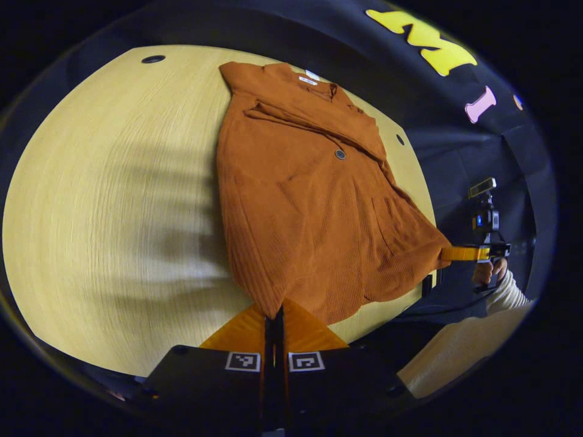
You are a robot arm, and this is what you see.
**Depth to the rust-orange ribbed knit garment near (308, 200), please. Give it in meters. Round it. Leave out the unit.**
0.26

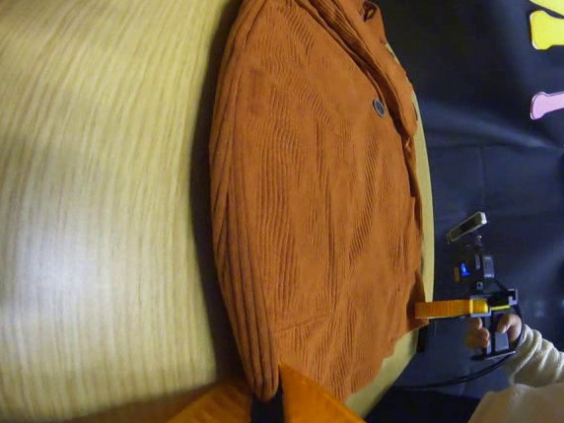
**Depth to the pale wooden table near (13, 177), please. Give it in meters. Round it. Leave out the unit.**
0.06

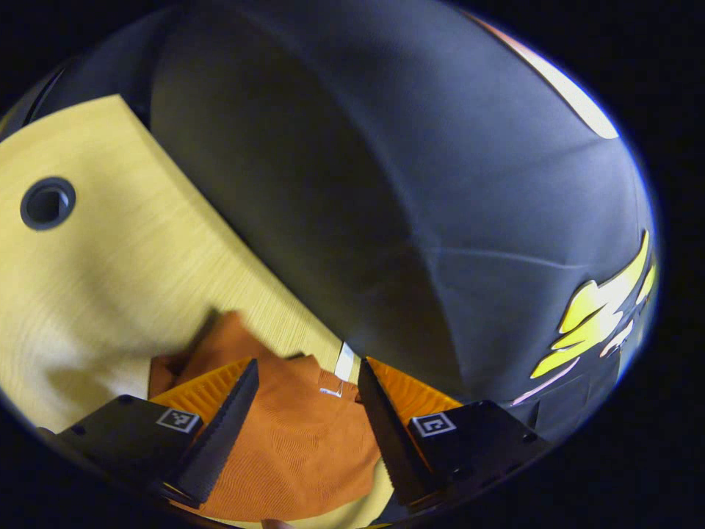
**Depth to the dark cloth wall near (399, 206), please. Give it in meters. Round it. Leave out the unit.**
0.15

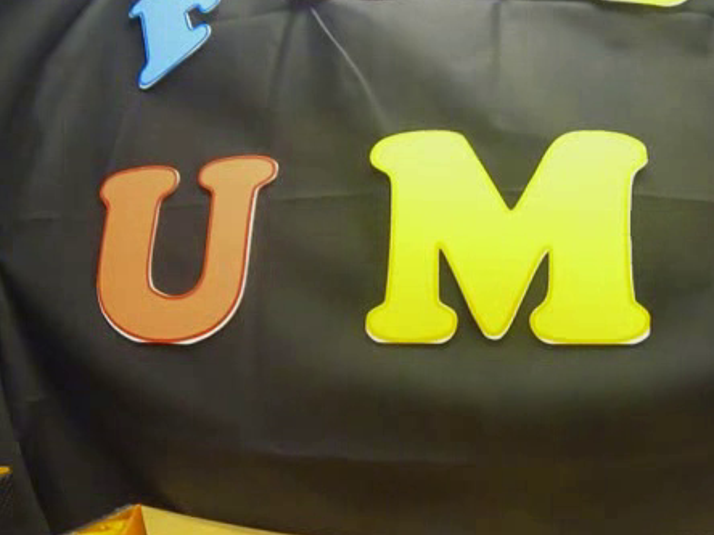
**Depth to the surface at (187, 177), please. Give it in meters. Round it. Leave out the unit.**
0.77

